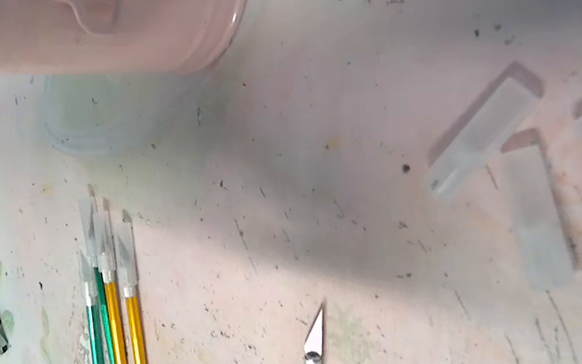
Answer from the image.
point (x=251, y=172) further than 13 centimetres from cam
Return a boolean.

true

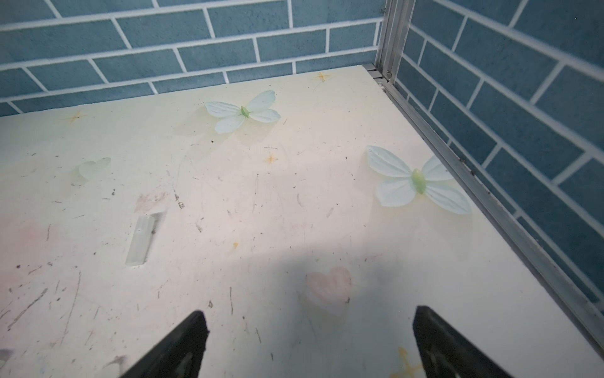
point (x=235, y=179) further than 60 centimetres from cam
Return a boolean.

false

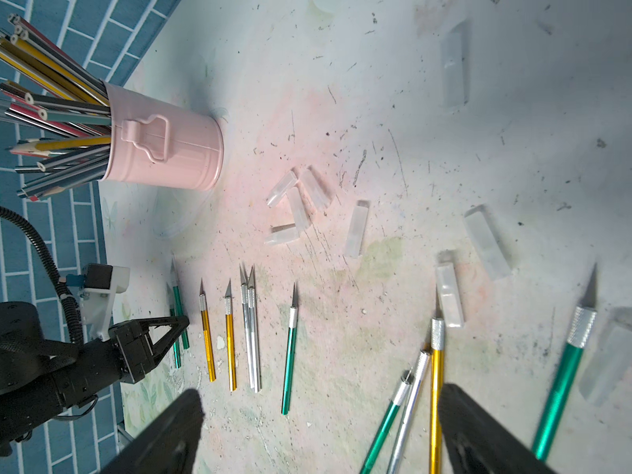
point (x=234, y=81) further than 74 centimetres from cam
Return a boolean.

false

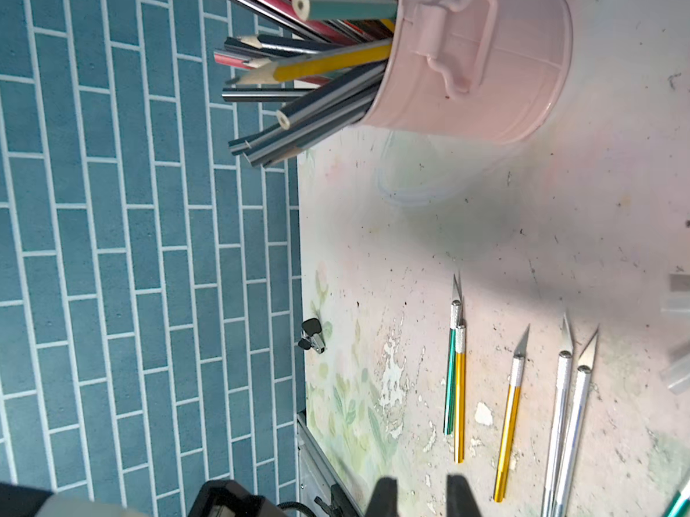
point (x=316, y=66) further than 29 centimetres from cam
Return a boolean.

false

